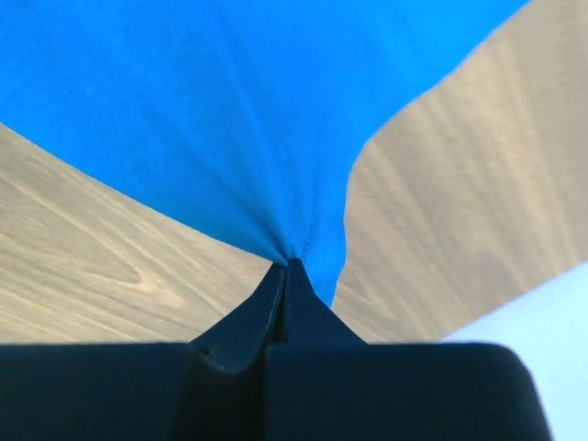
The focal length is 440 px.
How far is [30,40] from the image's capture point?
139mm

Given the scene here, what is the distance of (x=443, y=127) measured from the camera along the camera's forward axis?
0.196m

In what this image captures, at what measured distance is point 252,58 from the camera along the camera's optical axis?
15.5cm

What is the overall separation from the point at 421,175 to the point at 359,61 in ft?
0.237

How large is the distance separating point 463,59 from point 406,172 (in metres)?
0.057

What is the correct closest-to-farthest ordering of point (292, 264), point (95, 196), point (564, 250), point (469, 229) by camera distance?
1. point (292, 264)
2. point (95, 196)
3. point (469, 229)
4. point (564, 250)

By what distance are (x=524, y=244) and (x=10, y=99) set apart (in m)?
0.275

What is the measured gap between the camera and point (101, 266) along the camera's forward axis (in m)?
0.212

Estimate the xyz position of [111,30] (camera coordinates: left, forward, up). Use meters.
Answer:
(0.060, 0.141, 0.062)

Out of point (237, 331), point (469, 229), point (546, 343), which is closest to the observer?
point (237, 331)

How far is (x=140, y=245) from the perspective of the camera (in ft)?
0.683

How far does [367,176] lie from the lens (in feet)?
0.678

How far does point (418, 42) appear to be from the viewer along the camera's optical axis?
16.5 centimetres

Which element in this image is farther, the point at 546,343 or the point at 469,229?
the point at 546,343

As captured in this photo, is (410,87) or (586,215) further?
(586,215)

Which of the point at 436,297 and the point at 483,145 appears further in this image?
the point at 436,297

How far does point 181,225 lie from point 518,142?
168 mm

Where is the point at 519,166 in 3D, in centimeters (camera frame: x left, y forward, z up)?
(-11.7, 22.1, 2.8)

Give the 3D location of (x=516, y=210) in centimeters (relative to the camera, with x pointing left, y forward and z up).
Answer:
(-12.7, 24.4, 0.6)

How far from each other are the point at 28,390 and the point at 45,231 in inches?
7.24

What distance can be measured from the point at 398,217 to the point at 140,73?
0.143 m

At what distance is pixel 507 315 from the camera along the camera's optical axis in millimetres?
320

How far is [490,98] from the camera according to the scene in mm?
190
